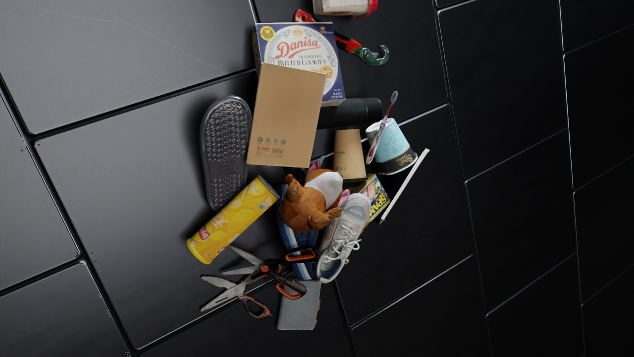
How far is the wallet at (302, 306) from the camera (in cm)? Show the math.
Edges: (301, 281), (301, 329)
Actual size across the view ~ 12.3 cm
Size in the image = 329 - 281 = 48 px
Focal length ~ 450 px
Depth = focal length * actual size / size in the image = 450 * 12.3 / 48 = 115.3 cm
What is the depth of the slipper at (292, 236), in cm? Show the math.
Edges: (281, 184), (315, 277)
Actual size across the view ~ 23.3 cm
Size in the image = sqrt((315 - 281)**2 + (277 - 184)**2) = 99 px
Depth = focal length * actual size / size in the image = 450 * 23.3 / 99 = 105.9 cm
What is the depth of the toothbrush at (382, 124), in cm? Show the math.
Edges: (396, 91), (367, 164)
Actual size across the view ~ 19.0 cm
Size in the image = sqrt((396 - 367)**2 + (164 - 91)**2) = 79 px
Depth = focal length * actual size / size in the image = 450 * 19.0 / 79 = 108.2 cm
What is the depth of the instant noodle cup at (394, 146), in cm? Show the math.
Edges: (372, 124), (402, 171)
Actual size across the view ~ 14.2 cm
Size in the image = sqrt((402 - 372)**2 + (171 - 124)**2) = 56 px
Depth = focal length * actual size / size in the image = 450 * 14.2 / 56 = 114.1 cm
